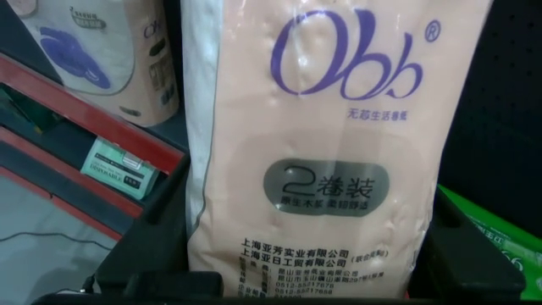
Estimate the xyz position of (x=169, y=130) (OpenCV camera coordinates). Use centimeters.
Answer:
(-13.7, -3.1, 37.6)

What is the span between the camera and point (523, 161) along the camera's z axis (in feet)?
1.527

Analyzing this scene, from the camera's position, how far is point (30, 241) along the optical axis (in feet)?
3.426

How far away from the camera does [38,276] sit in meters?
1.011

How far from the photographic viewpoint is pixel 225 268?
0.079m

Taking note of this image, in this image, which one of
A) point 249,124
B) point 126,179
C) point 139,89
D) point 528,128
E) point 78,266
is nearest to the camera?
point 249,124

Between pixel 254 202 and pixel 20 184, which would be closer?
pixel 254 202

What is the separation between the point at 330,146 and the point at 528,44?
0.453 metres

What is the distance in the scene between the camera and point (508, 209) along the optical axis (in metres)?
0.432

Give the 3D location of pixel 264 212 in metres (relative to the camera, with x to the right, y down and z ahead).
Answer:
(-0.002, 0.016, 0.074)

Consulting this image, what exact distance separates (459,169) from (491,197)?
0.199 ft

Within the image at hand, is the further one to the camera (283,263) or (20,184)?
(20,184)

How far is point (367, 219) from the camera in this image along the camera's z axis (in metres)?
0.074

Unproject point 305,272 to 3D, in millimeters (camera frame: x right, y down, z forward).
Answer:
(9, 33, 78)

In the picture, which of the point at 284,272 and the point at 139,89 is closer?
the point at 284,272

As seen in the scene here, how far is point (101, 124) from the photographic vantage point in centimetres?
37.3

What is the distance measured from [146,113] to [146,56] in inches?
3.32

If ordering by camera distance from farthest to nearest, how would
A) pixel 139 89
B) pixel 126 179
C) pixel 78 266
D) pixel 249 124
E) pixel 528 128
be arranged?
pixel 78 266
pixel 126 179
pixel 528 128
pixel 139 89
pixel 249 124

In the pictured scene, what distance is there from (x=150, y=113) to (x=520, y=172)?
57.8cm

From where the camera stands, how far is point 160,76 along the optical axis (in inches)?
12.24

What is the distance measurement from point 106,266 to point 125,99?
11.37 inches

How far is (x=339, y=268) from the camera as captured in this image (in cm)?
7.7

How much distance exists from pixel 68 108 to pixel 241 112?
423 mm
